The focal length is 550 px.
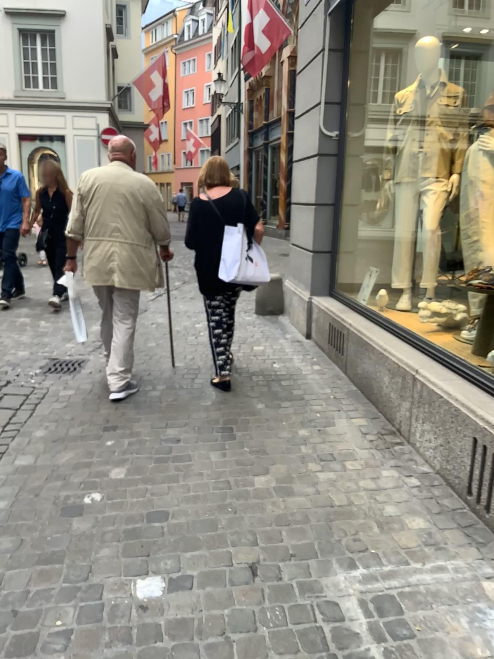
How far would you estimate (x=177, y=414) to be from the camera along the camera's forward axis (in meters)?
3.33

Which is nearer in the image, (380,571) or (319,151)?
(380,571)

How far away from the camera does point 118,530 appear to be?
2.20 m

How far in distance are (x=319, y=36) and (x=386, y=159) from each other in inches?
46.8

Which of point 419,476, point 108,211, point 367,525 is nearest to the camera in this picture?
point 367,525

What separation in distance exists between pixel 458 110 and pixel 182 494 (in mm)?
3053

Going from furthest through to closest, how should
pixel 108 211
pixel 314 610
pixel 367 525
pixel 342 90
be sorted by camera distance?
pixel 342 90 → pixel 108 211 → pixel 367 525 → pixel 314 610

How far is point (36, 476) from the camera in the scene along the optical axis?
264 centimetres

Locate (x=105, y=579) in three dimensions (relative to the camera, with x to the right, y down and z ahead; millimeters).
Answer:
(-490, 896, 1927)

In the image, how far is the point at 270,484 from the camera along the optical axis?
2.52 metres

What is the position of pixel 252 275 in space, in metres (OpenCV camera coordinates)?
(0.04, -0.31, 3.63)

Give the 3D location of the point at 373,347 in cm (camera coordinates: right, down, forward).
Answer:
(79, 16, 342)

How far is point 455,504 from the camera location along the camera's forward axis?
2.34m

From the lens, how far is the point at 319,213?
192 inches

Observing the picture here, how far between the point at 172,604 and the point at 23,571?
59 centimetres

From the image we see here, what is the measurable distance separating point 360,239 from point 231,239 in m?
1.62

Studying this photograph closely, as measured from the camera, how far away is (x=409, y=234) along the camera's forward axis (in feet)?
13.6

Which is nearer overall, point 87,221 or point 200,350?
point 87,221

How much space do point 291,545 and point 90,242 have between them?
2280mm

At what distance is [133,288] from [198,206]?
0.70m

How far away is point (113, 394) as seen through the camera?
11.4ft

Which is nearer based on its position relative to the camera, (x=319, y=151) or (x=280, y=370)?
(x=280, y=370)

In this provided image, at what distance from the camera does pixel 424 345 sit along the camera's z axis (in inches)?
126
